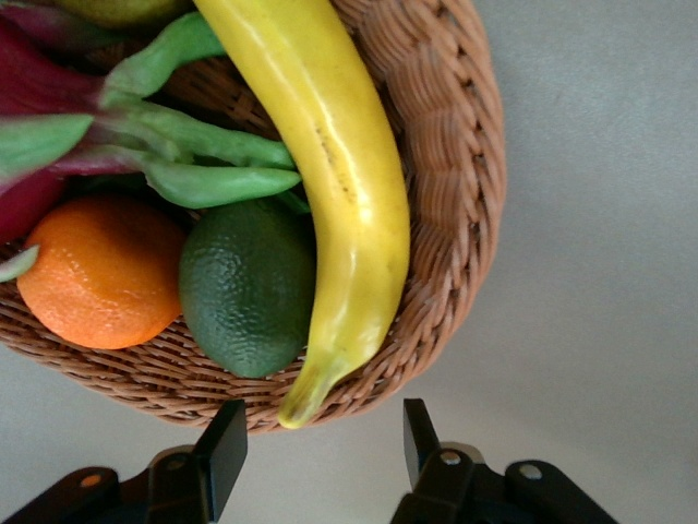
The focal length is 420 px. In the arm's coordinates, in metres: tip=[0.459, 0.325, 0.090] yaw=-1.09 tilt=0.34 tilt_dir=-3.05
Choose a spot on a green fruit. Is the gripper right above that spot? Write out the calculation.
Green fruit: at (248, 257)
Spot straight below the gripper: (328, 400)
Error right in the image ≈ -0.033 m
Error up in the image ≈ 0.056 m
Image right, in the arm's axes = (cos(yaw), sin(yaw)) = (cos(-1.09), sin(-1.09)) = (0.462, -0.887)
Image up, in the arm's axes = (-sin(yaw), cos(yaw)) = (0.887, 0.462)
Move = error right · image right + error up · image up = -0.033 · (0.462, -0.887) + 0.056 · (0.887, 0.462) = (0.034, 0.055) m
New position = tip + move = (0.459, 0.325) + (0.034, 0.055) = (0.493, 0.380) m
Length of the move = √(0.034² + 0.055²) = 0.065 m
Lined up (within 0.02 m)? 0.065 ≥ 0.02, so no
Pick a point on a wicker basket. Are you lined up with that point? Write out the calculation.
Wicker basket: at (425, 49)
Spot straight below the gripper: (328, 400)
Error right in the image ≈ 0.033 m
Error up in the image ≈ 0.128 m
Image right, in the arm's axes = (cos(yaw), sin(yaw)) = (cos(-1.09), sin(-1.09)) = (0.462, -0.887)
Image up, in the arm's axes = (-sin(yaw), cos(yaw)) = (0.887, 0.462)
Move = error right · image right + error up · image up = 0.033 · (0.462, -0.887) + 0.128 · (0.887, 0.462) = (0.129, 0.030) m
New position = tip + move = (0.459, 0.325) + (0.129, 0.030) = (0.588, 0.355) m
Length of the move = √(0.129² + 0.030²) = 0.132 m
Lined up (within 0.02 m)? 0.132 ≥ 0.02, so no
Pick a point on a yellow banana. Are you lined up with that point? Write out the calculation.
Yellow banana: at (295, 54)
Spot straight below the gripper: (328, 400)
Error right in the image ≈ -0.011 m
Error up in the image ≈ 0.128 m
Image right, in the arm's axes = (cos(yaw), sin(yaw)) = (cos(-1.09), sin(-1.09)) = (0.462, -0.887)
Image up, in the arm's axes = (-sin(yaw), cos(yaw)) = (0.887, 0.462)
Move = error right · image right + error up · image up = -0.011 · (0.462, -0.887) + 0.128 · (0.887, 0.462) = (0.108, 0.069) m
New position = tip + move = (0.459, 0.325) + (0.108, 0.069) = (0.567, 0.394) m
Length of the move = √(0.108² + 0.069²) = 0.128 m
Lined up (within 0.02 m)? 0.128 ≥ 0.02, so no
